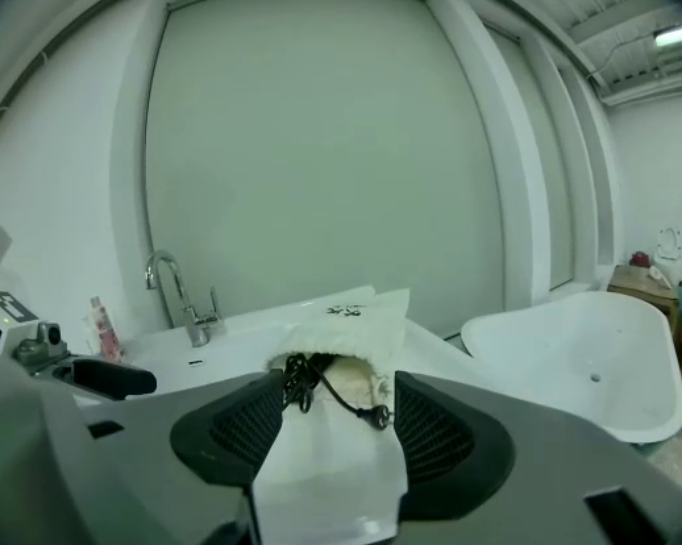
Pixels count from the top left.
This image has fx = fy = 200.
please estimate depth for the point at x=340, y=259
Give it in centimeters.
~71 centimeters
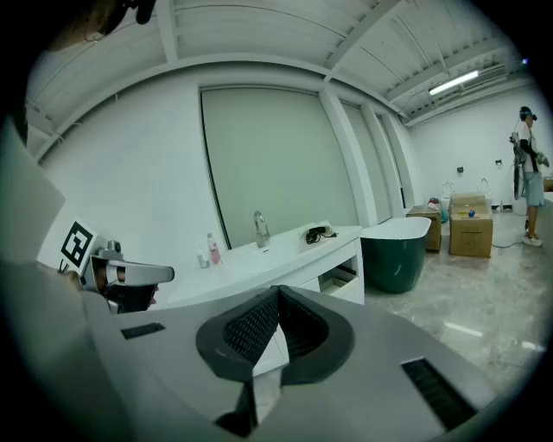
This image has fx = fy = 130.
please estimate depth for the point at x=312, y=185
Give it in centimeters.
~134 centimeters
